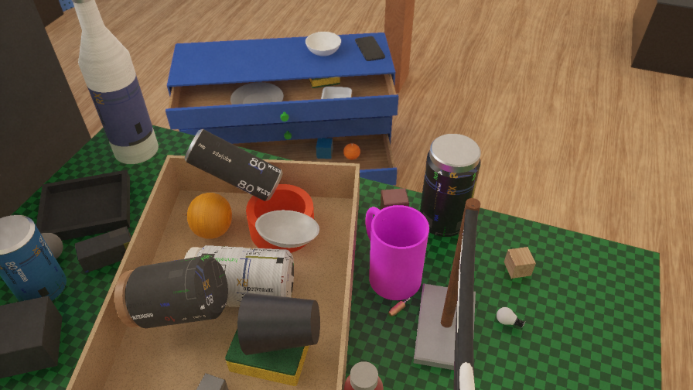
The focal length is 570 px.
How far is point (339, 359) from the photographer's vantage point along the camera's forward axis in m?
0.65

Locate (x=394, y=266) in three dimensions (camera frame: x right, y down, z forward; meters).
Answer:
(0.061, 0.092, 0.737)

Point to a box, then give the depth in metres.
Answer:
[103, 249], 0.814 metres

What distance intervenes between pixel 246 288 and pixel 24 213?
433 mm

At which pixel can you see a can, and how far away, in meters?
(28,261), 0.726 meters

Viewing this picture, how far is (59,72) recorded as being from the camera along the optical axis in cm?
105.8

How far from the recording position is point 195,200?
2.730 feet

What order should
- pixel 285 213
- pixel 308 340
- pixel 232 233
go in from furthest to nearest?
pixel 232 233 > pixel 285 213 > pixel 308 340

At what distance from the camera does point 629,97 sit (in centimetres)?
254.9

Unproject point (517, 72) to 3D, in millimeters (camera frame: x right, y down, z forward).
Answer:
(804, -578, 2693)

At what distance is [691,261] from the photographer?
1.91m

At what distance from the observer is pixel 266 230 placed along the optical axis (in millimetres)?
794

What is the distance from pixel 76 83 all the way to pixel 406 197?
90.31 inches

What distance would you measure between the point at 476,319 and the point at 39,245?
58.0cm

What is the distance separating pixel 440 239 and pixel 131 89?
0.54m

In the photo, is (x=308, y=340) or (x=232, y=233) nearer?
(x=308, y=340)

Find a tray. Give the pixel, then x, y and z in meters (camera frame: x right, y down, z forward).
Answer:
(85, 205), at (-0.418, 0.017, 0.915)

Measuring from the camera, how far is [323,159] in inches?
84.00

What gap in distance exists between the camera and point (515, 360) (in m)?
0.73

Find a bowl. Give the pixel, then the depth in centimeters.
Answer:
(287, 228), 81.0 centimeters

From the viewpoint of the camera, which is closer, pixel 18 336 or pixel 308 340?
pixel 308 340
